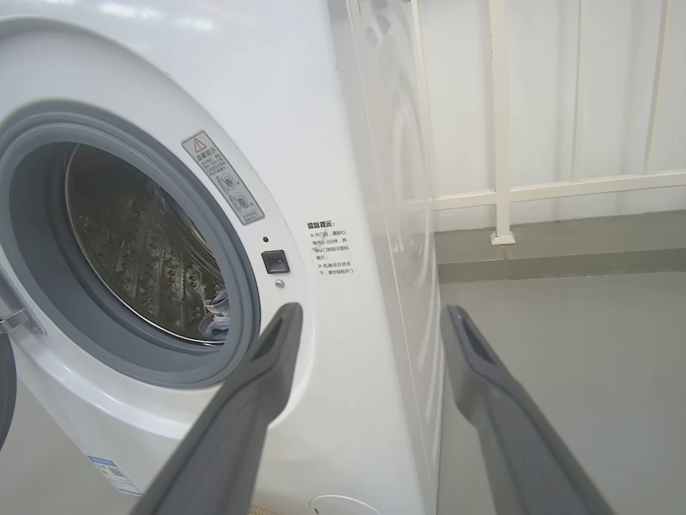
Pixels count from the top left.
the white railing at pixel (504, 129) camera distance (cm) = 102.3
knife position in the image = Not in frame
